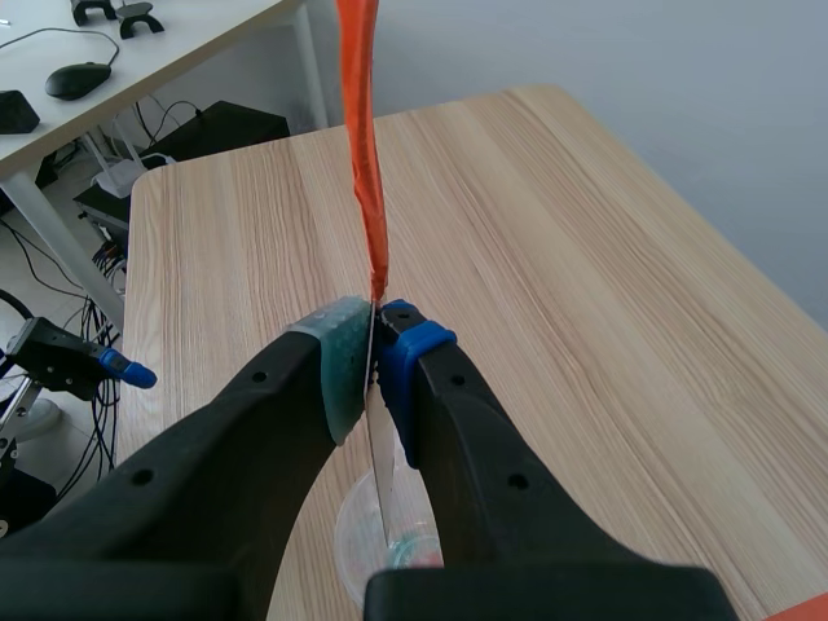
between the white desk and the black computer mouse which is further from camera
the white desk

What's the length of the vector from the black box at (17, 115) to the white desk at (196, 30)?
36.2cm

